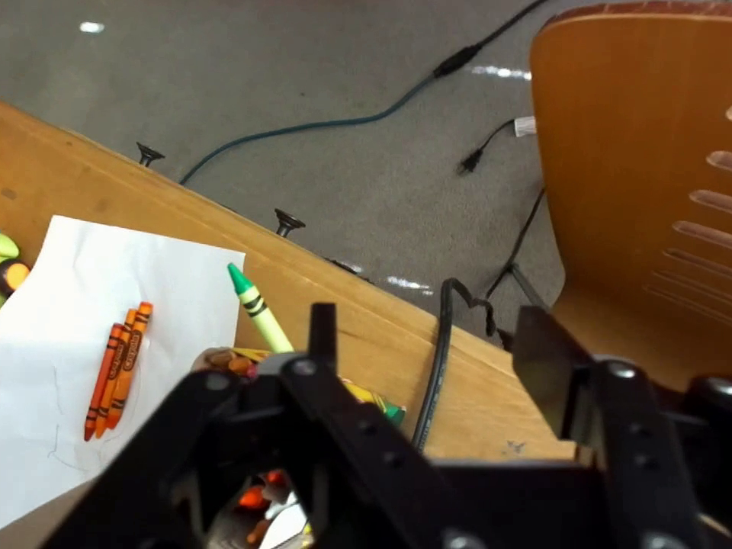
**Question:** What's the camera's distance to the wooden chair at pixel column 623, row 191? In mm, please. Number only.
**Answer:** 399

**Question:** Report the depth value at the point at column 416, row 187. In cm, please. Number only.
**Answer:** 115.0

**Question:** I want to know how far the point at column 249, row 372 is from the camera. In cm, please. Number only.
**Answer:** 23.9

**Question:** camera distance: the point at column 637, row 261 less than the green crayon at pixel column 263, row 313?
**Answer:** no

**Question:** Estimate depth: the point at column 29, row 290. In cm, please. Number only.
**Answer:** 40.8

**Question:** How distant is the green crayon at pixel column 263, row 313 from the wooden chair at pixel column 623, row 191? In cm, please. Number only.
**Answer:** 28.7

